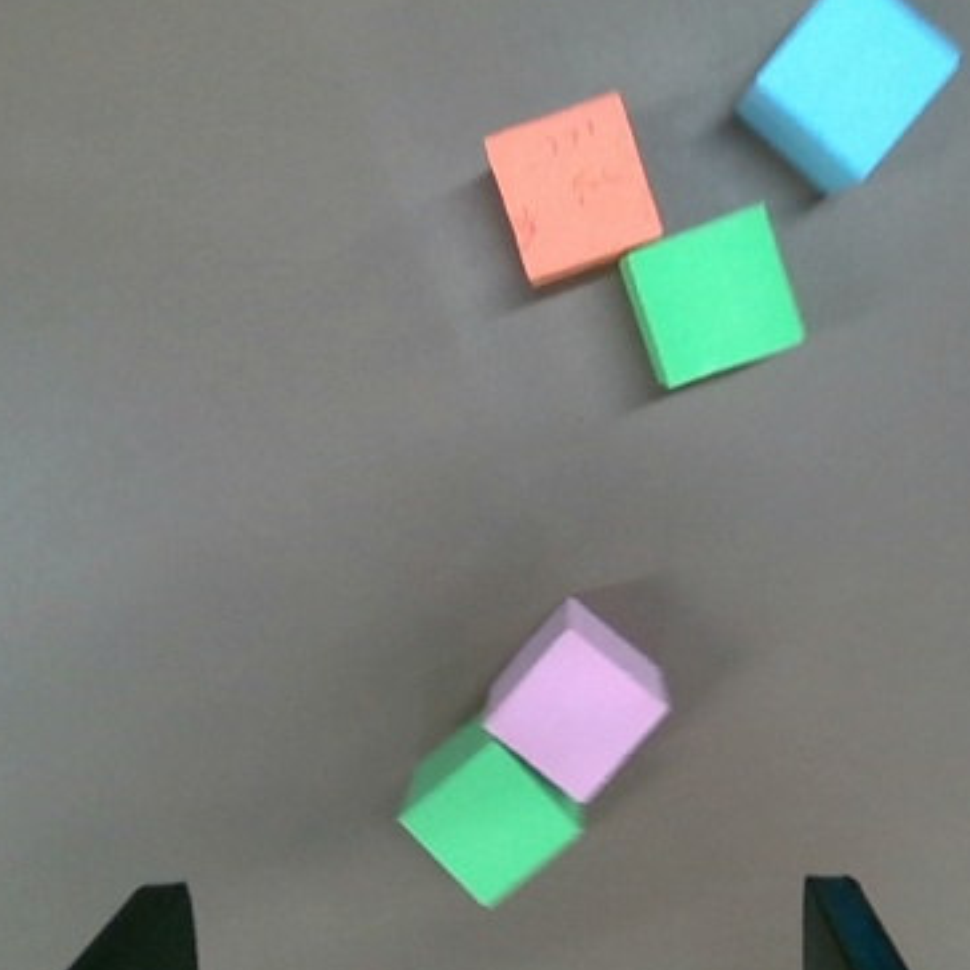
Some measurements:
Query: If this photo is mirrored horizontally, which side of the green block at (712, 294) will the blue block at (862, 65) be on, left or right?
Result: left
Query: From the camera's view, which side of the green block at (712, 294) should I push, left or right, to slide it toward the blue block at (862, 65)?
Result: left
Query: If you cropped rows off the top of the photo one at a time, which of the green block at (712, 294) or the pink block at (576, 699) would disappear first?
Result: the green block
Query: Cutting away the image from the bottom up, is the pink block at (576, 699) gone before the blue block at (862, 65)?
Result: yes
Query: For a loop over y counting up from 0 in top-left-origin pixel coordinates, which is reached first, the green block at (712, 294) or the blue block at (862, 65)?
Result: the blue block
